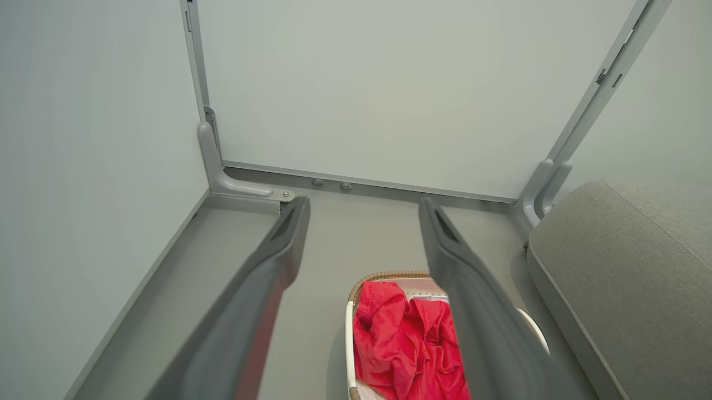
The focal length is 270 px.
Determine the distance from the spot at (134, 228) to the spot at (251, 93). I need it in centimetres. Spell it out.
Forty centimetres.
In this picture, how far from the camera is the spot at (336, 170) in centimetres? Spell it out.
Eighty centimetres.
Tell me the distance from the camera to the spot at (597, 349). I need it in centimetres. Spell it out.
Forty-five centimetres.
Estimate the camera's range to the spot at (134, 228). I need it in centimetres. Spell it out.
Forty-two centimetres.
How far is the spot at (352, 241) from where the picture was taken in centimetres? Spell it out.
Seventy-two centimetres.
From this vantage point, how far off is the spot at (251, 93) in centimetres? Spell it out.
Sixty-seven centimetres.
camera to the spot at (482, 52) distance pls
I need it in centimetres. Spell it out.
Sixty-two centimetres.
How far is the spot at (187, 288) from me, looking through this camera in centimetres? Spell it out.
Fifty-five centimetres.
